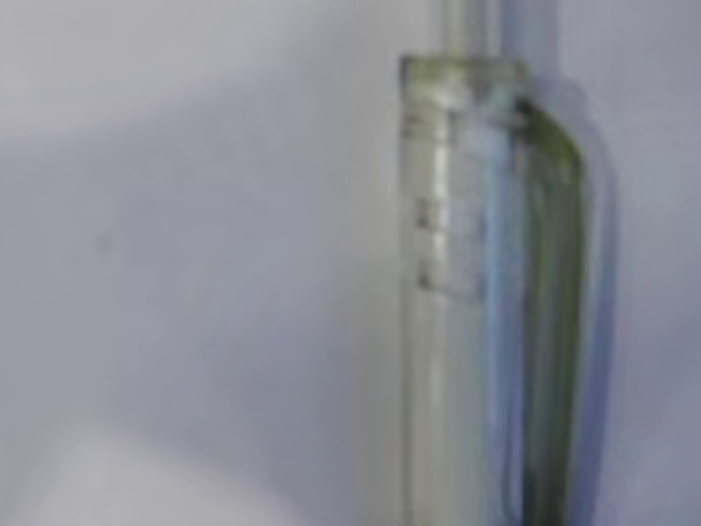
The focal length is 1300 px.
Pixel (x=266, y=399) lies at roughly 12.0 cm from the camera.
Pixel (x=216, y=41) lies at roughly 11.6 cm from the camera.
Pixel (x=675, y=474) lies at roughly 11.4 cm from the camera.
Pixel (x=574, y=394) lies at roughly 11.4 cm from the camera.
Pixel (x=54, y=365) lies at roughly 12.3 cm from the camera.
Pixel (x=643, y=197) lies at roughly 11.1 cm from the camera.
